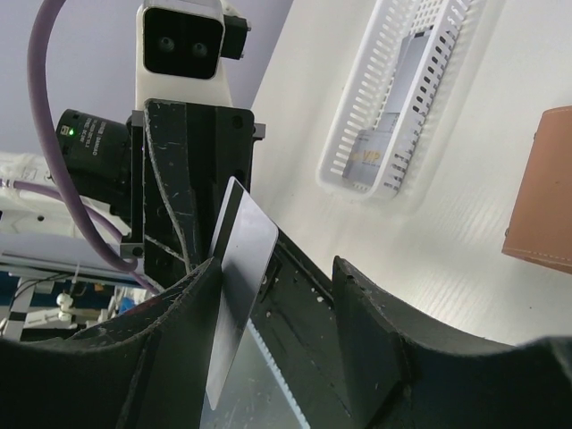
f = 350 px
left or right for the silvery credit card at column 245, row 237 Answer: left
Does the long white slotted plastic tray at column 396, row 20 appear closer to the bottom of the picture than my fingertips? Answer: no
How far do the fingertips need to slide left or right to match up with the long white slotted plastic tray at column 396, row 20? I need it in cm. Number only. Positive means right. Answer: +13.1
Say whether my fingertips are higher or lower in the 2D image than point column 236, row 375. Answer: higher
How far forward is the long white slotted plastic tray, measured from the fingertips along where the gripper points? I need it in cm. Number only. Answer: 34.7
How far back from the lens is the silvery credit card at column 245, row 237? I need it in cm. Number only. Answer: 13.4
